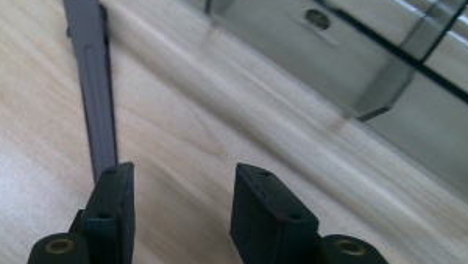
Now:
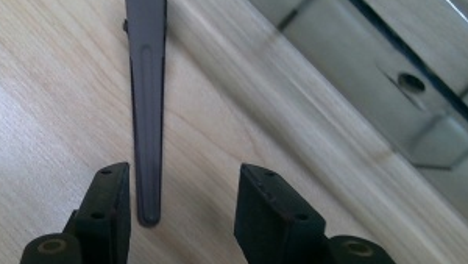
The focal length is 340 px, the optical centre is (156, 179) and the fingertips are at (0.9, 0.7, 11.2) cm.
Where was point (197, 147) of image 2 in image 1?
[150, 137]
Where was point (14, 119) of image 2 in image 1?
out of view
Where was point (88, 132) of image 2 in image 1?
[44, 135]
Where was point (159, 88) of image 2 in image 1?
[106, 83]
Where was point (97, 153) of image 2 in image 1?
[54, 155]
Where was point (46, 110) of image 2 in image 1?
[3, 120]
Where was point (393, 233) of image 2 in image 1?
[362, 199]
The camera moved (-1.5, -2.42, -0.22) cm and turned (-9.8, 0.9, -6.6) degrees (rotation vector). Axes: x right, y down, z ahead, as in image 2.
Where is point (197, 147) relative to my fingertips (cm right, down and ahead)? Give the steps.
Same point in image 1: (150, 137)
Lens distortion: small
Corrected for the turn = (150, 137) rotated by (9.8, -0.9, 6.6) degrees = (153, 75)
Shift in y = 75 - 147 = -72 px
Pixels from centre = 75 - 179 = -104 px
Depth = (focal length · move down - pixels from centre · move ahead) / shift = (340 · (-2.42) - (-104) · (-0.22)) / (-72) = (-822.8 - 22.88) / (-72) = -845.68 / (-72) = 11.7 cm
Right of the camera = (x - centre x) · depth / focal length = (197 - 156) · 11.7 / 340 = 1.4 cm
Down from the camera = (y - centre y) · depth / focal length = (147 - 179) · 11.7 / 340 = -1.1 cm
Offset = (right, down, depth) - fingertips = (1.4, -1.1, 11.7) - (0.9, 0.7, 11.2) = (0.5, -1.8, 0.5) cm
Between the fingers? maybe
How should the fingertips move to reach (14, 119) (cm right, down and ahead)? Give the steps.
Same point in image 1: out of view, so can't triangulate
Depth by eye ≈ 11.9 cm
Right of the camera = (x - centre x) · depth / focal length = (14 - 156) · 11.9 / 340 = -5.0 cm
Down from the camera = (y - centre y) · depth / focal length = (119 - 179) · 11.9 / 340 = -2.1 cm
Offset = (right, down, depth) - fingertips = (-5.0, -2.1, 11.9) - (0.9, 0.7, 11.2) = (-5.9, -2.8, 0.7) cm
Between the fingers? no
